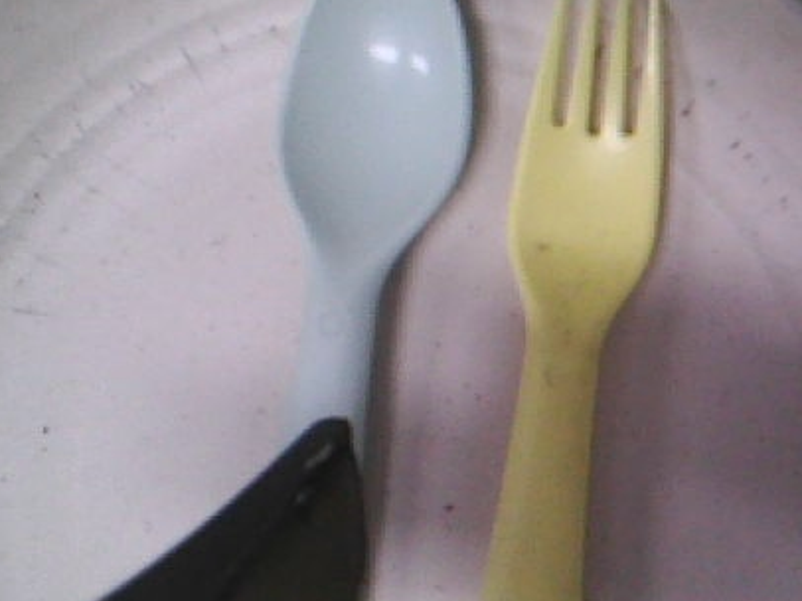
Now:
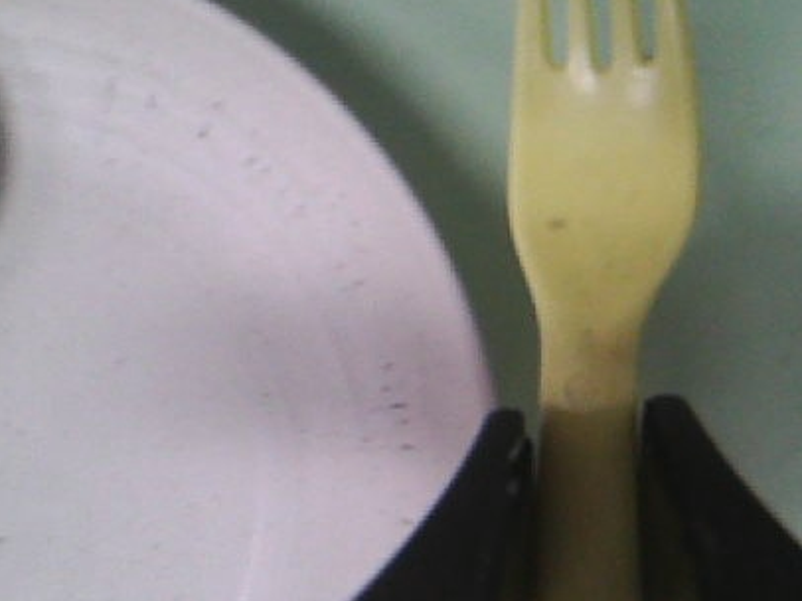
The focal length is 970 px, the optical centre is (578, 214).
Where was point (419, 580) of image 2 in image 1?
on the gripper
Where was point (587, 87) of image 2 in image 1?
moved
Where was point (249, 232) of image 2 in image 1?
[714, 215]
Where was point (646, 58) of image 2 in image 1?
moved
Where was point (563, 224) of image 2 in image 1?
moved
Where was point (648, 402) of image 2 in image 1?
on the gripper
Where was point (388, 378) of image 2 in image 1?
out of view
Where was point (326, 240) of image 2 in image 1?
out of view
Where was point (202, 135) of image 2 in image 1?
[684, 109]
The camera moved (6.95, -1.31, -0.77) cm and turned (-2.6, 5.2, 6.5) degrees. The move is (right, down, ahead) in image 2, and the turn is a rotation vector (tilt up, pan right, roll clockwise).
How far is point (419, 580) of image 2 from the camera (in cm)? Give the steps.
In image 1: it moves with the camera, so can't triangulate
Depth ≈ 7.8 cm
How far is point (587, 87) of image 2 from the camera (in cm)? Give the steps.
In image 1: it moved, so can't triangulate
Depth ≈ 12.4 cm
